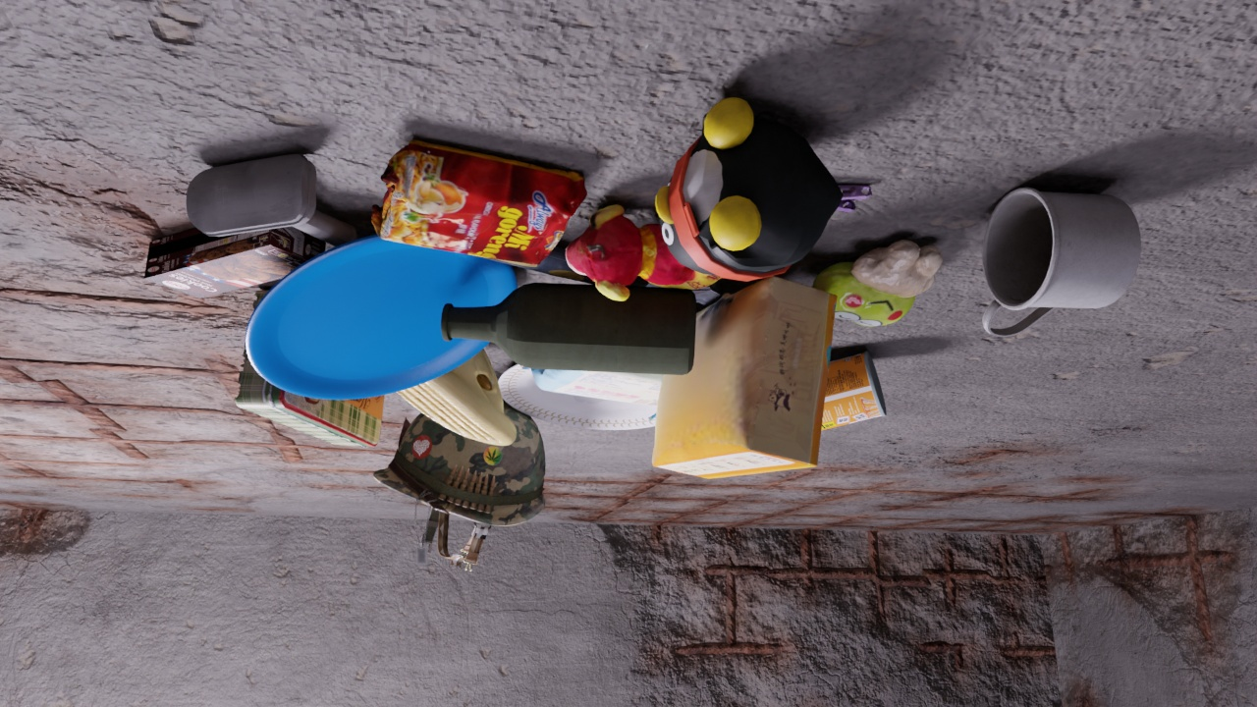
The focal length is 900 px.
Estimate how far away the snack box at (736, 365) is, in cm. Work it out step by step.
Opposite edges: (749, 284), (749, 475)
Actual span ≈ 16.6 cm
Span in the image = 475 - 284 = 191 px
Distance from the camera = focal length * actual span / span in the image = 900 * 16.6 / 191 = 78.2 cm
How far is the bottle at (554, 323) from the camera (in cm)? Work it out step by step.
Opposite edges: (441, 320), (695, 333)
Actual span ≈ 21.0 cm
Span in the image = sqrt((695 - 441)^2 + (333 - 320)^2) = 254 px
Distance from the camera = focal length * actual span / span in the image = 900 * 21.0 / 254 = 74.4 cm
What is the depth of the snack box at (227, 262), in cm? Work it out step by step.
Opposite edges: (148, 246), (331, 246)
Actual span ≈ 14.2 cm
Span in the image = 331 - 148 = 183 px
Distance from the camera = focal length * actual span / span in the image = 900 * 14.2 / 183 = 69.8 cm
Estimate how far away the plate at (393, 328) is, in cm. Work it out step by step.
Opposite edges: (249, 358), (513, 271)
Actual span ≈ 23.3 cm
Span in the image = sqrt((513 - 249)^2 + (358 - 271)^2) = 278 px
Distance from the camera = focal length * actual span / span in the image = 900 * 23.3 / 278 = 75.4 cm
